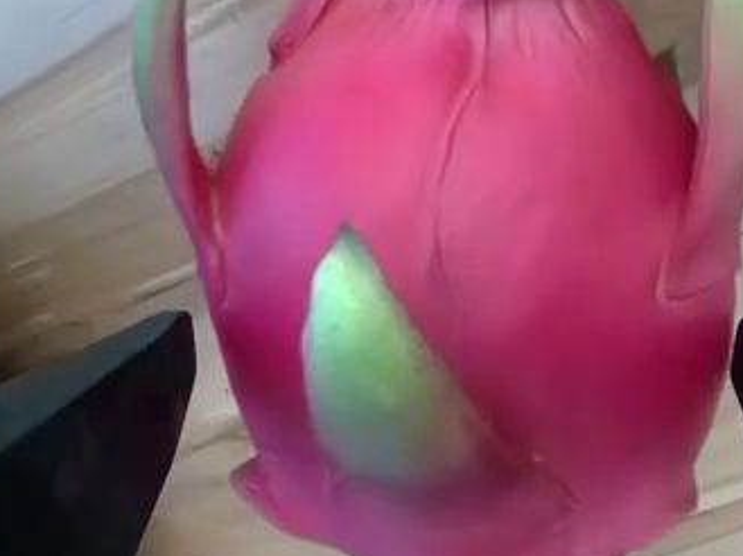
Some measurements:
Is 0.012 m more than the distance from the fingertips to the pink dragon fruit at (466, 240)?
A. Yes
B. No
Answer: B. No
